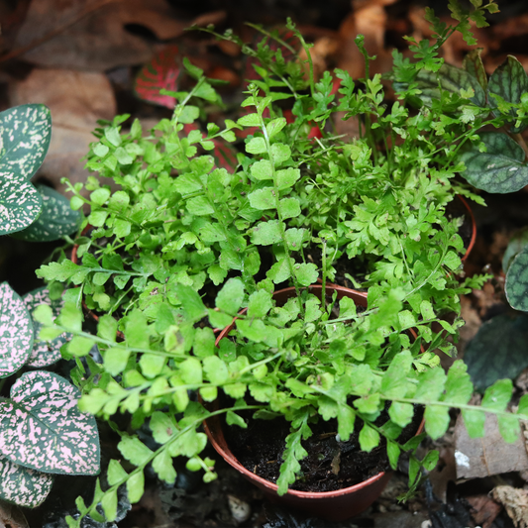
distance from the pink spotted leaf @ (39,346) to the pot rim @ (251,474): 11.8 cm.
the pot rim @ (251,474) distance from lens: 27.0 cm.
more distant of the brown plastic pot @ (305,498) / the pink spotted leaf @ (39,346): The pink spotted leaf.
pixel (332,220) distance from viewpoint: 30.4 cm.
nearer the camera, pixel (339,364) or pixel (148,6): Pixel (339,364).
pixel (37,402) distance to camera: 30.3 cm.
